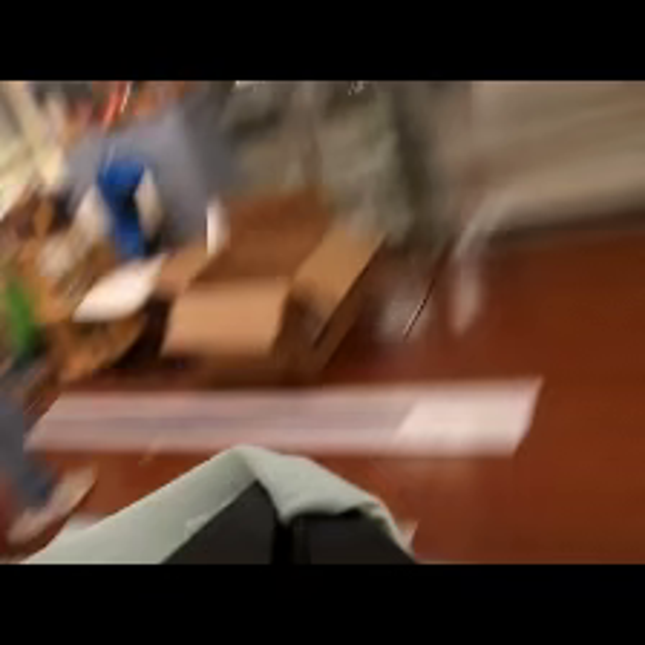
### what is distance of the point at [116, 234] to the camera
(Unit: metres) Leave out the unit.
2.33

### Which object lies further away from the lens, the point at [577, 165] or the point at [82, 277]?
point at [82, 277]

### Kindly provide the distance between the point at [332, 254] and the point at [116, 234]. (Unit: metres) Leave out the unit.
0.87

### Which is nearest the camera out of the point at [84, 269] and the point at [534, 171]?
point at [534, 171]

